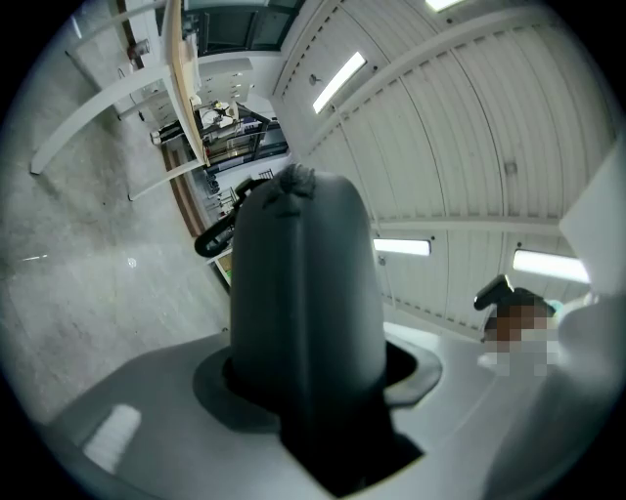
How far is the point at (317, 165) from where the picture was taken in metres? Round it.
2.8 metres

